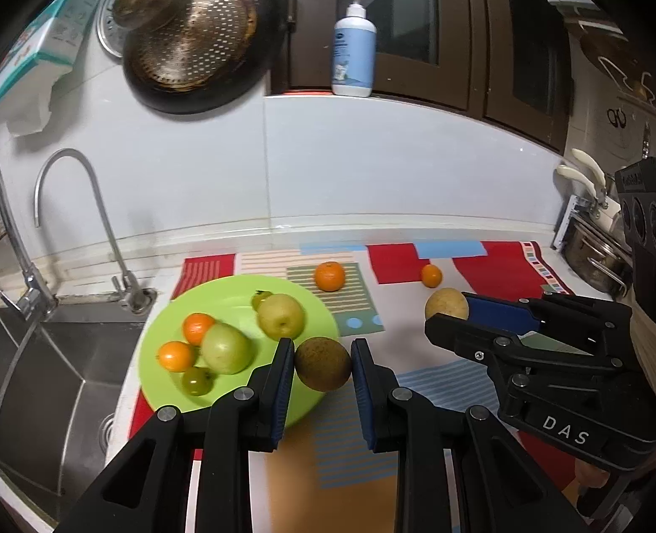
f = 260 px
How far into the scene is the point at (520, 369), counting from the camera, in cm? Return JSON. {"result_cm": 7.5}
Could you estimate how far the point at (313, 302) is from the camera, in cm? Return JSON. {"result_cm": 29.7}
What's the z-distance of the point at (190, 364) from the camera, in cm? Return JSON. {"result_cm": 21.5}
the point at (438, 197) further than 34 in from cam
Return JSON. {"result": false}
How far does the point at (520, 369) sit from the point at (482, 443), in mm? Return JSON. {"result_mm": 43}
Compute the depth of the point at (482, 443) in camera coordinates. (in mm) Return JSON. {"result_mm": 49}
